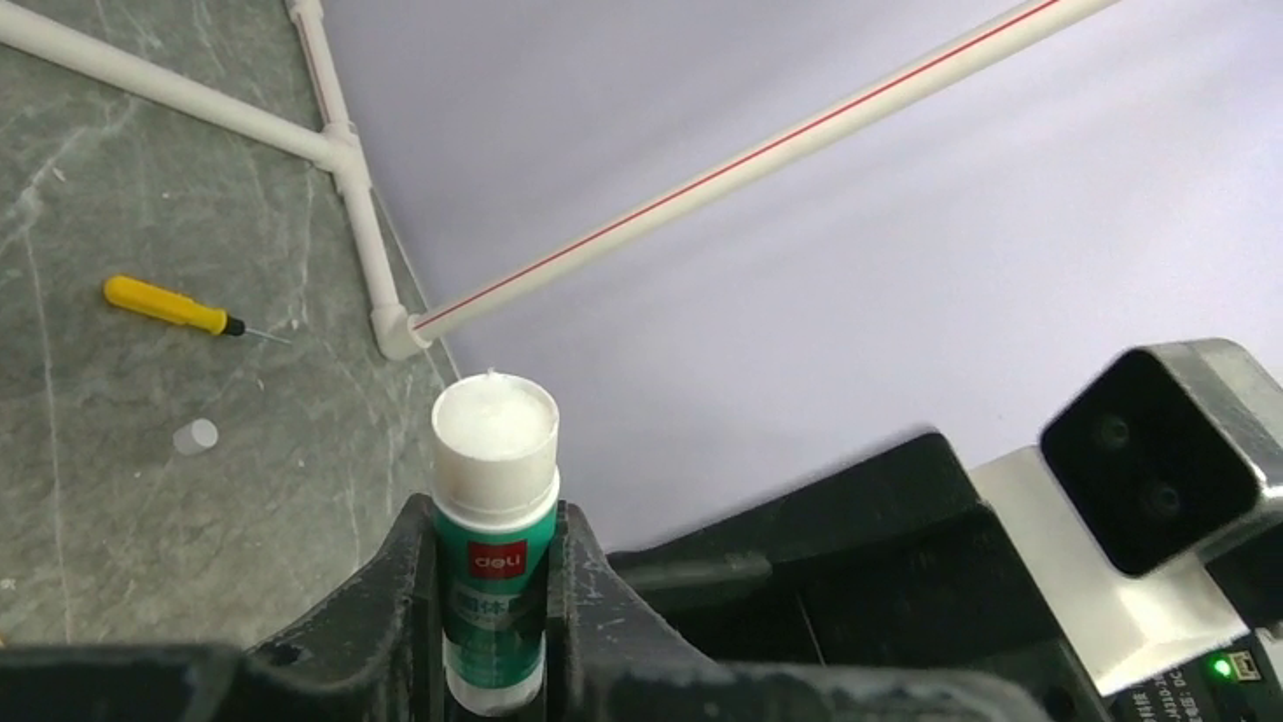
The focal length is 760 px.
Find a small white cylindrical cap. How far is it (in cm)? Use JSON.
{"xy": [493, 418], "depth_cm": 10.7}
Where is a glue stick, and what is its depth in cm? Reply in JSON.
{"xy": [497, 481], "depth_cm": 10.5}
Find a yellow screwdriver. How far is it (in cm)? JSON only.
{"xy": [131, 292], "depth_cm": 48.8}
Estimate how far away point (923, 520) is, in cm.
17.6
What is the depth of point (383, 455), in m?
0.672
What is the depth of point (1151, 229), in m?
0.621
